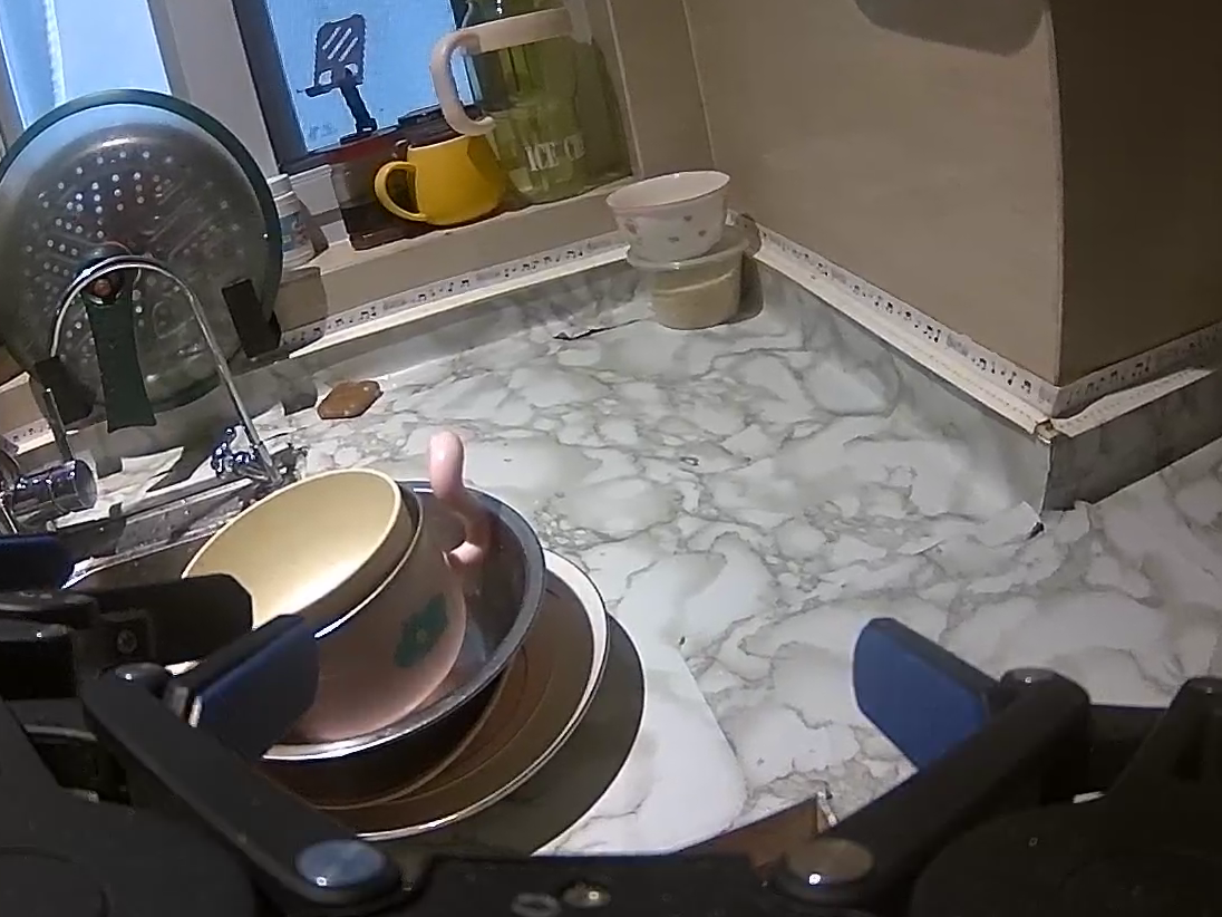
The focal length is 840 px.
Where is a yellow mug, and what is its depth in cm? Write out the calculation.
Location: (455, 181)
Edges: (378, 197), (500, 171)
Apparent size = √((500 − 378)² + (197 − 171)²) = 125 px
True size ≈ 11.9 cm
Depth = focal length × true size / apparent size = 840 × 11.9 / 125 = 80.0 cm
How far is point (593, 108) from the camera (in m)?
0.782
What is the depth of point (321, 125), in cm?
77.5
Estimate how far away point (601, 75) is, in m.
0.776
